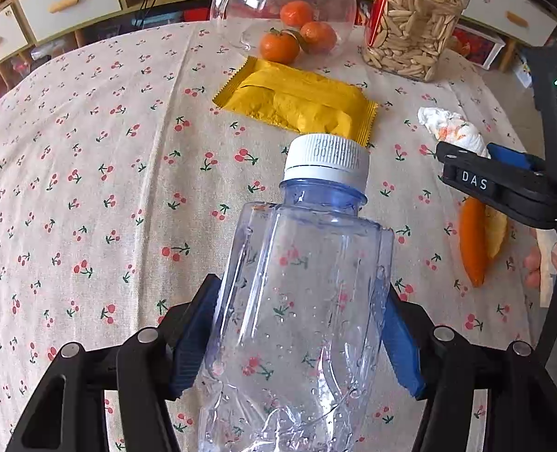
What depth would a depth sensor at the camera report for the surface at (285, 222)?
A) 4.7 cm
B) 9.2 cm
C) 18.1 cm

B) 9.2 cm

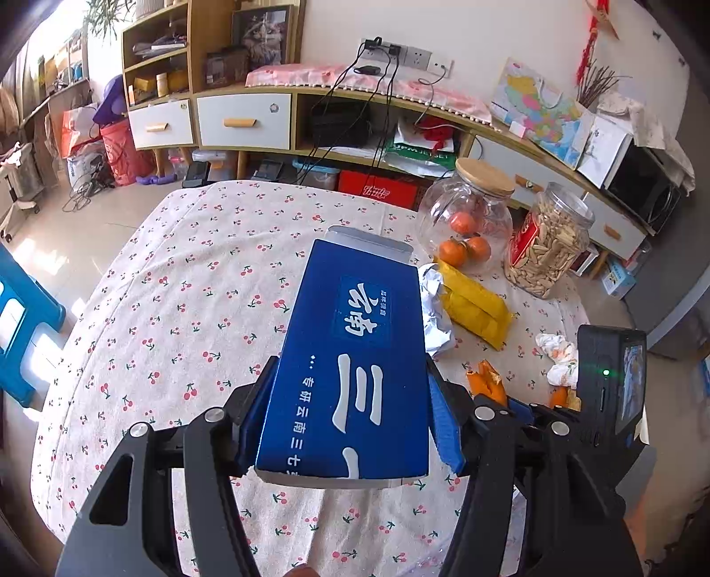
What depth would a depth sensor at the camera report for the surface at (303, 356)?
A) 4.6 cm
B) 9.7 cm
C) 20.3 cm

B) 9.7 cm

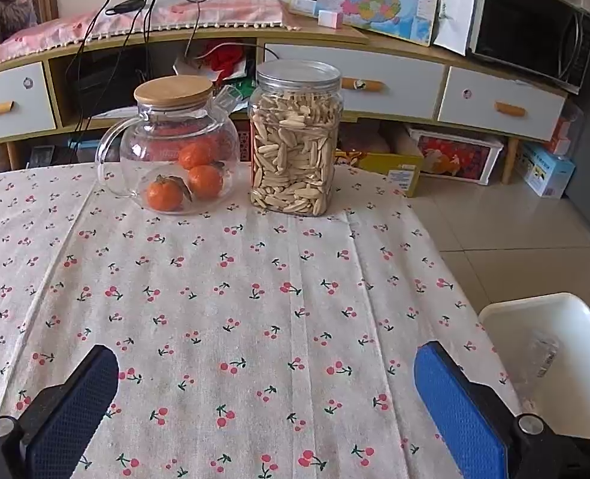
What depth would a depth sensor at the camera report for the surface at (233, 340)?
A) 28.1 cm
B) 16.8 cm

A) 28.1 cm

